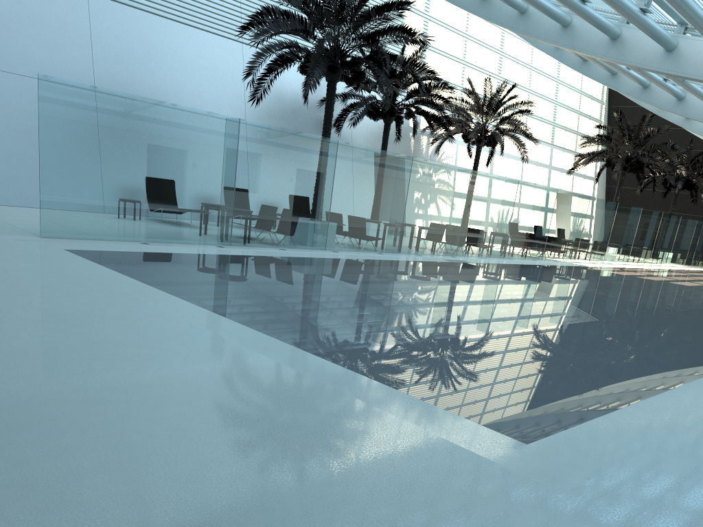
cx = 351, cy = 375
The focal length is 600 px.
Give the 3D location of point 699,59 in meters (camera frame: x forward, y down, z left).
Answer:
(8.98, -4.74, -5.22)

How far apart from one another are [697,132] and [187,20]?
16.7 metres

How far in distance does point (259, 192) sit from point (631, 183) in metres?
33.7

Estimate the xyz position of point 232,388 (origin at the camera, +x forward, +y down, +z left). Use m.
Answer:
(4.36, 0.10, 0.87)

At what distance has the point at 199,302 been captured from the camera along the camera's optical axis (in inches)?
288

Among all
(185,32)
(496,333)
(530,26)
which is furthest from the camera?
(185,32)

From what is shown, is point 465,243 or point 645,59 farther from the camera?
point 465,243

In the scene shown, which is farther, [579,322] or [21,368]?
[579,322]

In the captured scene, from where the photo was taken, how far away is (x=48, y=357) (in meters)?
4.47

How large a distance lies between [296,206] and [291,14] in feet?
14.7

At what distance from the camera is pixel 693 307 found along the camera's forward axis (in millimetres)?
14317

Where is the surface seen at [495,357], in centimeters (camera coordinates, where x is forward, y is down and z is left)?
(660, -19, -159)

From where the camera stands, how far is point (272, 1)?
66.8 feet

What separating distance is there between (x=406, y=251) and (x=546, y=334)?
31.6 feet

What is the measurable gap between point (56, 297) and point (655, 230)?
101 ft

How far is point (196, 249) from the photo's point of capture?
12097 millimetres

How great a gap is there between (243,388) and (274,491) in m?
1.55

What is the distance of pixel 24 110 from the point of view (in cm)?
1535

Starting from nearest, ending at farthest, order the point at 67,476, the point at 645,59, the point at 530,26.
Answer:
1. the point at 67,476
2. the point at 645,59
3. the point at 530,26

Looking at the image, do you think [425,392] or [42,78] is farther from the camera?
[42,78]

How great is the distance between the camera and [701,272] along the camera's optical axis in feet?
106

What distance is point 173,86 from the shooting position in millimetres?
18118

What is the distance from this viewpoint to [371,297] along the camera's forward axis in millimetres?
9401
